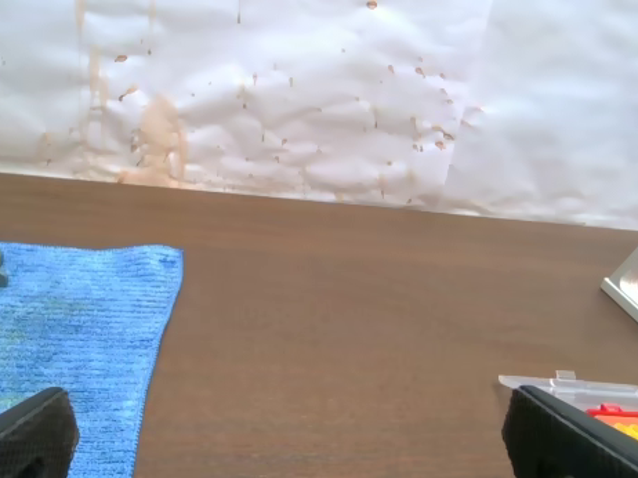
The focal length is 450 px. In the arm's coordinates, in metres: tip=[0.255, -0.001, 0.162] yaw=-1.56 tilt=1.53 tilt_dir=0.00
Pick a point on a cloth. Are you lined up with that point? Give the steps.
Cloth: pixel (62, 330)
Where the gripper would land, going straight down: below the picture
Gap right in the picture: about -0.159 m
Gap up in the picture: about 0.192 m
Picture right, in the arm's axes = (cos(yaw), sin(yaw)) = (cos(-1.56), sin(-1.56)) = (0.011, -1.000)
Picture up, in the arm's axes = (-sin(yaw), cos(yaw)) = (1.000, 0.011)
Move = gap right * picture right + gap up * picture up = -0.159 * (0.011, -1.000) + 0.192 * (1.000, 0.011) = (0.190, 0.161) m
Goal = tip + move = (0.255, -0.001) + (0.190, 0.161) = (0.445, 0.160) m
Distance to move = sqrt(0.190^2 + 0.161^2) = 0.249 m
Lined up (within 0.02 m)? 0.249 >= 0.02, so no
